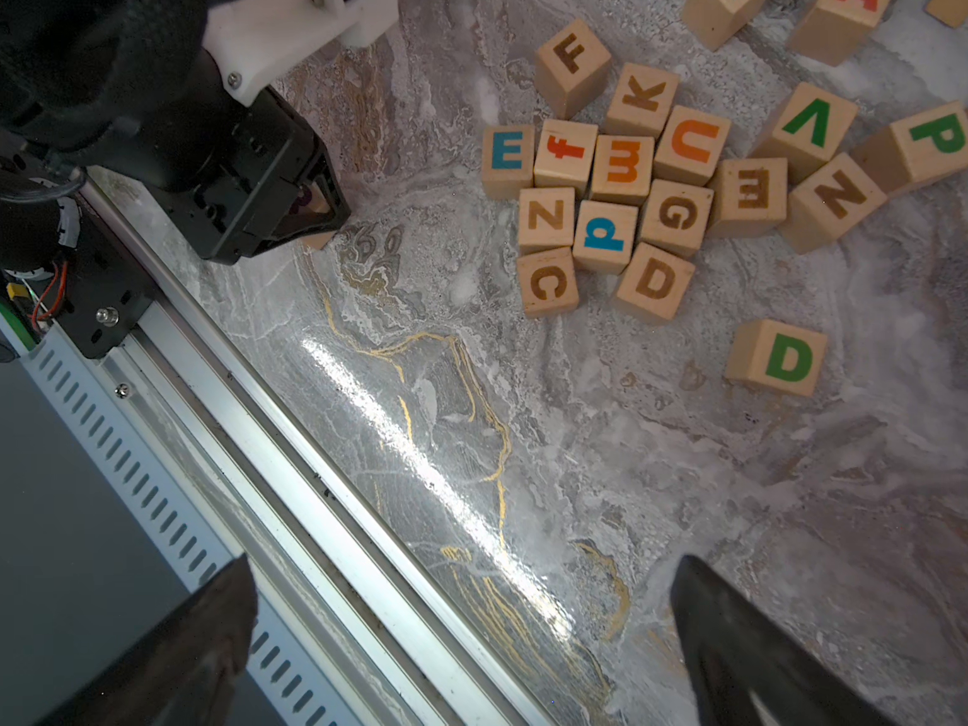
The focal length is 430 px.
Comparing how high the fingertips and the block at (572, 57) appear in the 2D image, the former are lower.
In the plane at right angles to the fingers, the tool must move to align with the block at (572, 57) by 6 centimetres right and 11 centimetres up.
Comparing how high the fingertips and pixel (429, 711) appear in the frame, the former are higher.
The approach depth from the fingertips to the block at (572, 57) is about 21 centimetres.
